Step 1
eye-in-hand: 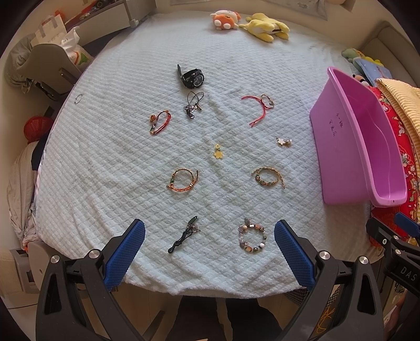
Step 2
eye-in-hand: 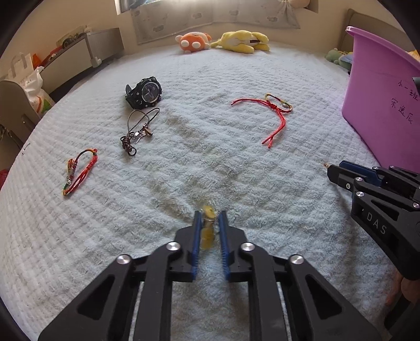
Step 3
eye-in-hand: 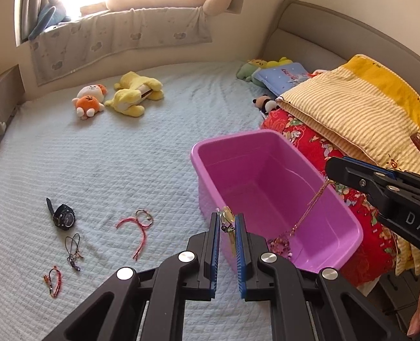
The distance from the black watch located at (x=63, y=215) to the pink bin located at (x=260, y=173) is 56 centimeters.
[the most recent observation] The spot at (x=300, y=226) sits 48 centimeters from the camera.
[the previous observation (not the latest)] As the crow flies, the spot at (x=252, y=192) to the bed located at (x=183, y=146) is 9 centimeters.
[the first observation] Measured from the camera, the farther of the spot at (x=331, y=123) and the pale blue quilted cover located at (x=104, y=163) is the pale blue quilted cover located at (x=104, y=163).
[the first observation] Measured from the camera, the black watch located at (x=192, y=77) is 41 centimeters away.
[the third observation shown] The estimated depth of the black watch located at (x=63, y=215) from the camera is 39 centimeters.
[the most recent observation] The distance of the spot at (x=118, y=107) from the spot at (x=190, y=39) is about 73 centimeters.
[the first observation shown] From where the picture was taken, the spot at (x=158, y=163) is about 37 centimeters away.
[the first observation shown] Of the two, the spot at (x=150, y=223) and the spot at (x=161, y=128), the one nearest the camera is the spot at (x=150, y=223).
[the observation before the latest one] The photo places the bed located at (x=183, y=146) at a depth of 18 centimeters.
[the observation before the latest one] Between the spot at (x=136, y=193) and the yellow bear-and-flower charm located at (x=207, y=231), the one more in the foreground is the yellow bear-and-flower charm located at (x=207, y=231).
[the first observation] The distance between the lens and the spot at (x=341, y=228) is 32 centimeters.
